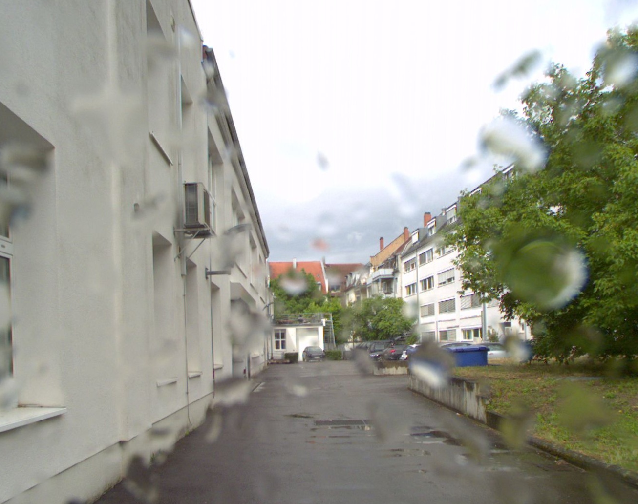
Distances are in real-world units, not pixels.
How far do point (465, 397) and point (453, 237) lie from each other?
4.06m

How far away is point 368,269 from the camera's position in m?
81.4

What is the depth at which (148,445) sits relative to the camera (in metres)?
5.66

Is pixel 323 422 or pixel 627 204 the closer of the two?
pixel 627 204

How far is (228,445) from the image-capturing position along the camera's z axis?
7.16 m

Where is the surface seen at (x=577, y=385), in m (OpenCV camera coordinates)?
(4.82, 2.51, 9.24)

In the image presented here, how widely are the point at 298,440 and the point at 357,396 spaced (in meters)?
6.49

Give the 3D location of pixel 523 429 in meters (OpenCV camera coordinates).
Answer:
(3.38, 2.92, 7.93)

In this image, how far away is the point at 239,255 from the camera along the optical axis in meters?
21.8

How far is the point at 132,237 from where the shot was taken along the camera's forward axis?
5774mm

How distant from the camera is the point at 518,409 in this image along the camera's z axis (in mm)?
8750

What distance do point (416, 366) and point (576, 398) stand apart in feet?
23.5

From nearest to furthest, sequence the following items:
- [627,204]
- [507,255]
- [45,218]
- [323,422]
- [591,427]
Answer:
[45,218] < [591,427] < [627,204] < [323,422] < [507,255]

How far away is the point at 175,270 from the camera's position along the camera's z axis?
26.7 ft

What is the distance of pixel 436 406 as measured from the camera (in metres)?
11.7

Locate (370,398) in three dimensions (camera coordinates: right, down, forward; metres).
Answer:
(1.45, 4.15, 13.45)

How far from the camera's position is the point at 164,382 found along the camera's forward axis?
6762 mm

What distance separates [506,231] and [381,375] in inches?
470

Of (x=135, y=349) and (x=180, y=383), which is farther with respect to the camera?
(x=180, y=383)

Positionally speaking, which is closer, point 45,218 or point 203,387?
point 45,218

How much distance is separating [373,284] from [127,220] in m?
70.5

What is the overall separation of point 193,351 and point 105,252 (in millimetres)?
5013

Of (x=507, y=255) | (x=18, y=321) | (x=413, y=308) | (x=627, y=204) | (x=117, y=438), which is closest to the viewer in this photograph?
(x=18, y=321)
